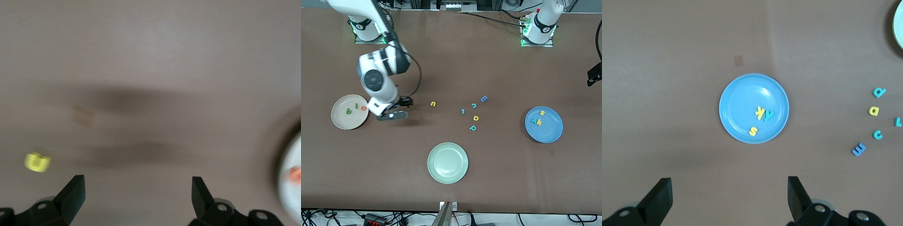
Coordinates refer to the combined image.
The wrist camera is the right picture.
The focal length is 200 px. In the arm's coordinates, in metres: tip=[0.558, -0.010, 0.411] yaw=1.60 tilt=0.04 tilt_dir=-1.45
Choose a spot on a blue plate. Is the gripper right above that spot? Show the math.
Blue plate: at (741, 99)
Spot straight below the gripper: (744, 114)
Offset right in the image ≈ -0.008 m
Offset up in the image ≈ 0.047 m
Image right, in the arm's axes = (cos(yaw), sin(yaw)) = (cos(1.60), sin(1.60)) = (-0.029, 1.000)
Image up, in the arm's axes = (-sin(yaw), cos(yaw)) = (-1.000, -0.029)
Move = offset right × image right + offset up × image up = -0.008 × (-0.029, 1.000) + 0.047 × (-1.000, -0.029) = (-0.047, -0.009) m
Goal = tip + move = (0.558, -0.010) + (-0.047, -0.009) = (0.511, -0.019) m
Length of the move = √((-0.047)² + (-0.009)²) = 0.048 m
Lined up (within 0.02 m)? 0.048 ≥ 0.02, so no
